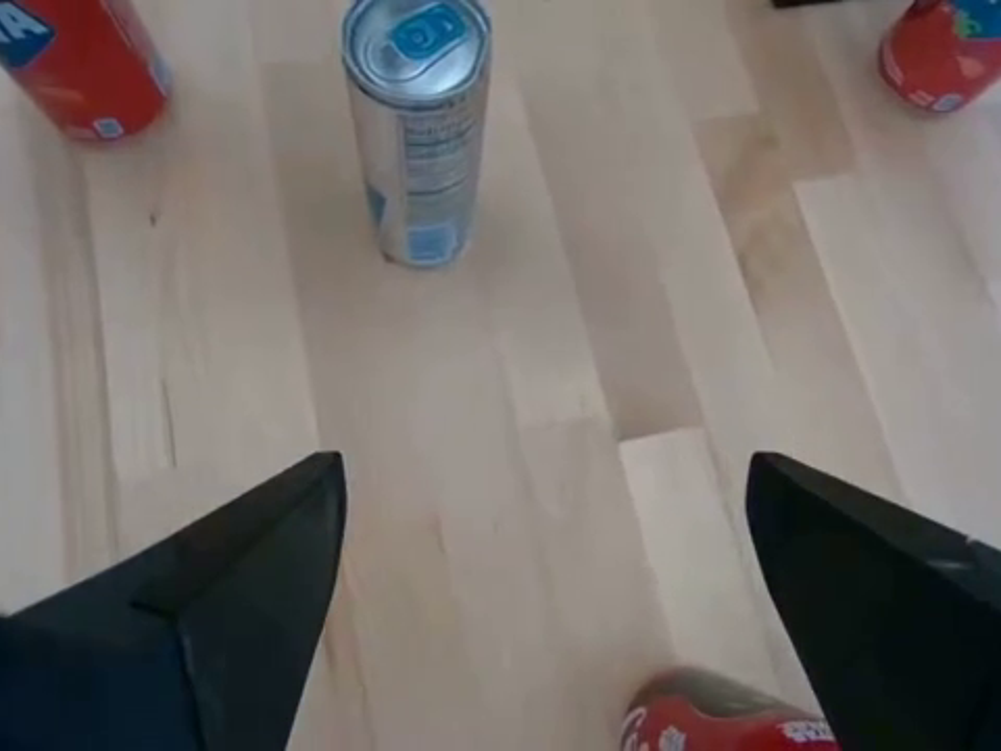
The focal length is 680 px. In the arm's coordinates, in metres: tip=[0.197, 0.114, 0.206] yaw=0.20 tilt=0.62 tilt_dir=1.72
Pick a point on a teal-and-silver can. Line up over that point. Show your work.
Teal-and-silver can: at (416, 40)
Spot straight below the gripper: (498, 532)
Error right in the image ≈ -0.033 m
Error up in the image ≈ 0.158 m
Image right, in the arm's axes = (cos(yaw), sin(yaw)) = (cos(0.20), sin(0.20)) = (0.980, 0.199)
Image up, in the arm's axes = (-sin(yaw), cos(yaw)) = (-0.199, 0.980)
Move = error right × image right + error up × image up = -0.033 × (0.980, 0.199) + 0.158 × (-0.199, 0.980) = (-0.064, 0.148) m
Target = tip + move = (0.197, 0.114) + (-0.064, 0.148) = (0.133, 0.262) m
Length of the move = √((-0.064)² + 0.148²) = 0.161 m
Lined up to begin with (within 0.02 m)? 0.161 ≥ 0.02, so no
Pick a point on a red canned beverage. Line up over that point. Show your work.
Red canned beverage: at (71, 44)
Spot straight below the gripper: (498, 532)
Error right in the image ≈ -0.184 m
Error up in the image ≈ 0.198 m
Image right, in the arm's axes = (cos(yaw), sin(yaw)) = (cos(0.20), sin(0.20)) = (0.980, 0.199)
Image up, in the arm's axes = (-sin(yaw), cos(yaw)) = (-0.199, 0.980)
Move = error right × image right + error up × image up = -0.184 × (0.980, 0.199) + 0.198 × (-0.199, 0.980) = (-0.220, 0.157) m
Target = tip + move = (0.197, 0.114) + (-0.220, 0.157) = (-0.023, 0.271) m
Length of the move = √((-0.220)² + 0.157²) = 0.270 m
Lined up to begin with (within 0.02 m)? 0.270 ≥ 0.02, so no
